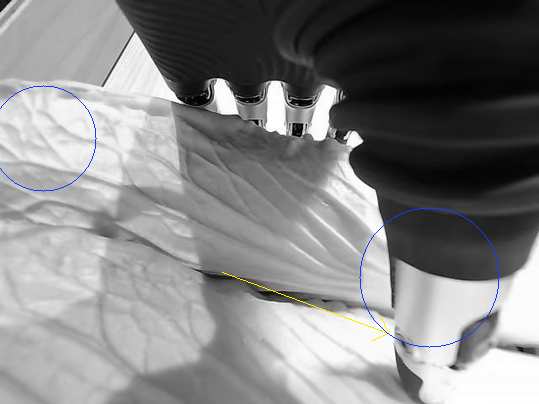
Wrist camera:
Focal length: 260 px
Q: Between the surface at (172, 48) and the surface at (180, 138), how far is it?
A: 1.5in
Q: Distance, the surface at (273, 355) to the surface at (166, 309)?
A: 1.6in
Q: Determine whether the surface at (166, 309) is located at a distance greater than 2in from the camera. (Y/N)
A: Y
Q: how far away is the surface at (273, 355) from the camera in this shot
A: 3.5in
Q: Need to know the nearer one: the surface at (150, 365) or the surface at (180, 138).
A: The surface at (150, 365)
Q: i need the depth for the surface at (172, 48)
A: 3.0in
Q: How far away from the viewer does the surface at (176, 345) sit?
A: 3.4in
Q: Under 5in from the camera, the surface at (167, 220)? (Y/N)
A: Y
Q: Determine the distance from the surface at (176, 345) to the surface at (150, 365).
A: 0.3in
